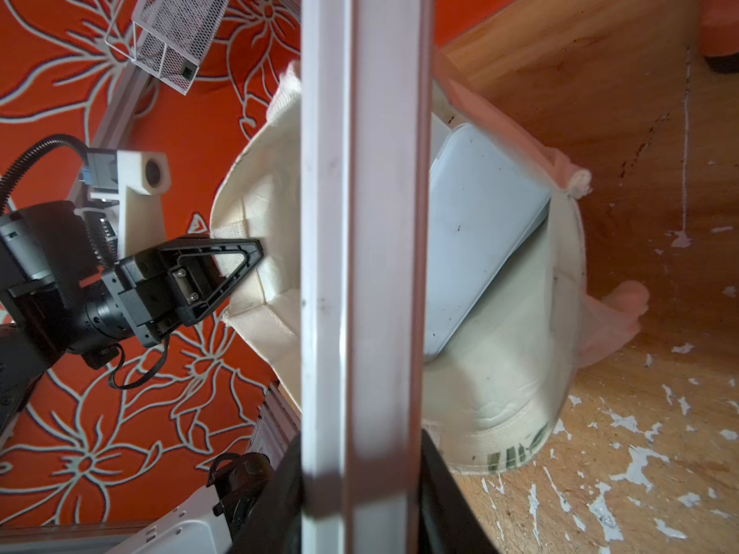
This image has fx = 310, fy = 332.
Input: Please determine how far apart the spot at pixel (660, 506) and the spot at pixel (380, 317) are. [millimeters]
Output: 267 mm
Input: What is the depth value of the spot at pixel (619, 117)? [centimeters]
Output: 30 cm
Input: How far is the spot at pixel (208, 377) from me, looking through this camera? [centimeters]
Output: 63 cm
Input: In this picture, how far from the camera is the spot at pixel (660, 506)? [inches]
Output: 8 in
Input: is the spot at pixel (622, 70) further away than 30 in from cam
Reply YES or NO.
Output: NO
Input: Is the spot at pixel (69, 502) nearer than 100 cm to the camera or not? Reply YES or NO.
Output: YES
